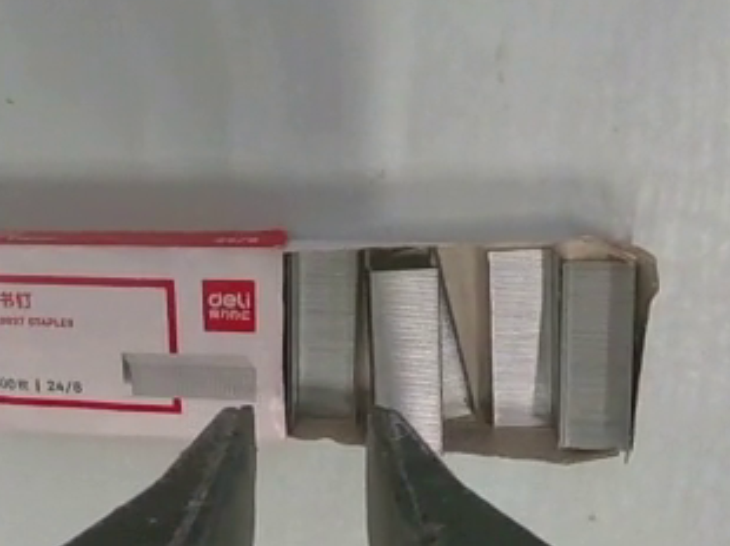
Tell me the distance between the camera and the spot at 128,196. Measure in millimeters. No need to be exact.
176 millimeters
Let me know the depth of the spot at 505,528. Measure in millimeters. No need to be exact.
94 millimeters
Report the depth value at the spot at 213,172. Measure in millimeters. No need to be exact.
173 millimeters
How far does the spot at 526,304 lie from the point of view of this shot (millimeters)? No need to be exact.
172 millimeters
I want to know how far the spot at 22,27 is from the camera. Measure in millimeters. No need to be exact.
170 millimeters
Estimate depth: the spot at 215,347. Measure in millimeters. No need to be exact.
169 millimeters
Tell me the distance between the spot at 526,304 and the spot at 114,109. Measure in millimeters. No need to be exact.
85 millimeters
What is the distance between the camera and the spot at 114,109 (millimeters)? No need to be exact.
172 millimeters
